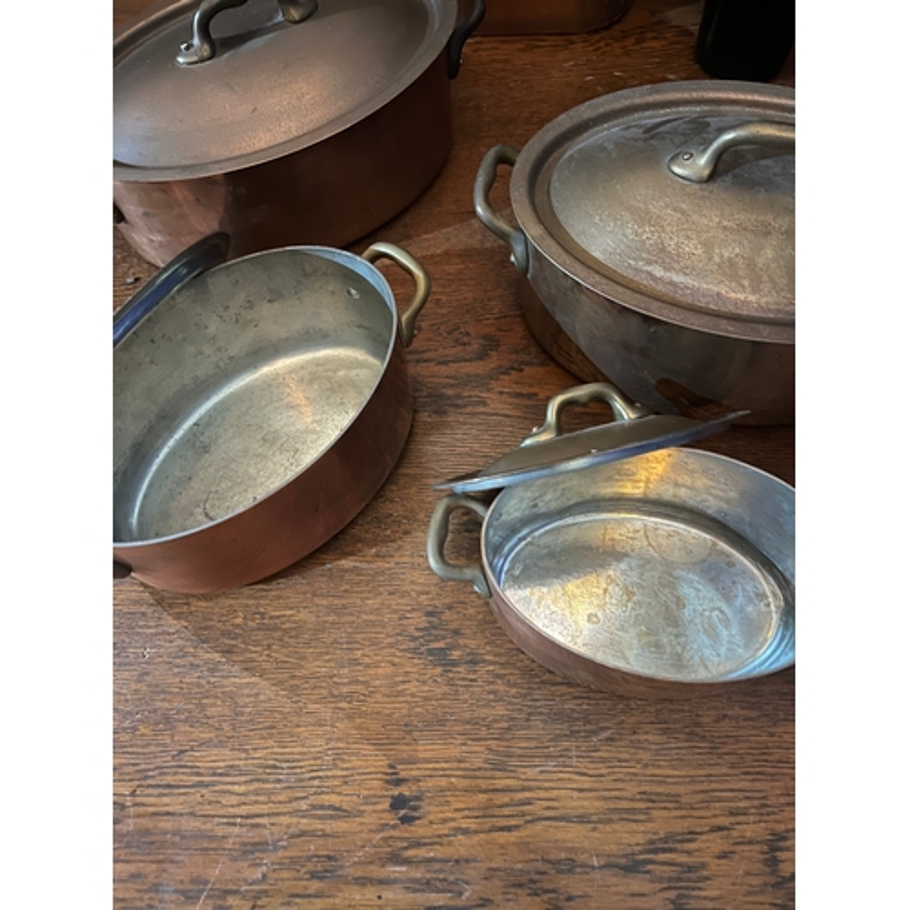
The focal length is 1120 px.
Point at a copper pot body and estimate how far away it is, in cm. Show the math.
Position in the image: (303, 184)
Endpoints: (128, 239), (448, 137)
Size in pixels = sqrt((448 - 128)**2 + (239 - 137)**2) = 336 px
True size ~ 23.3 cm
Depth = focal length * true size / size in pixels = 1120 * 23.3 / 336 = 77.7 cm
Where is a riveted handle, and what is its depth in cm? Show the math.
Position in the image: (585, 397)
Endpoints: (523, 441), (647, 408)
Size in pixels = sqrt((647 - 523)**2 + (441 - 408)**2) = 128 px
True size ~ 7.7 cm
Depth = focal length * true size / size in pixels = 1120 * 7.7 / 128 = 67.4 cm
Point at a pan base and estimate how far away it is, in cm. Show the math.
Position in the image: (650, 590)
Endpoints: (501, 561), (785, 623)
Size in pixels = sqrt((785 - 501)**2 + (623 - 561)**2) = 291 px
True size ~ 17.7 cm
Depth = focal length * true size / size in pixels = 1120 * 17.7 / 291 = 68.1 cm
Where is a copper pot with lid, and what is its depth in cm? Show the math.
Position in the image: (661, 242)
Endpoints: (603, 97), (752, 421)
Size in pixels = sqrt((752 - 603)**2 + (421 - 97)**2) = 357 px
True size ~ 21.5 cm
Depth = focal length * true size / size in pixels = 1120 * 21.5 / 357 = 67.5 cm
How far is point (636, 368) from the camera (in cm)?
68.3
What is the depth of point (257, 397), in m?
0.813
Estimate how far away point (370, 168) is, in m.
0.788
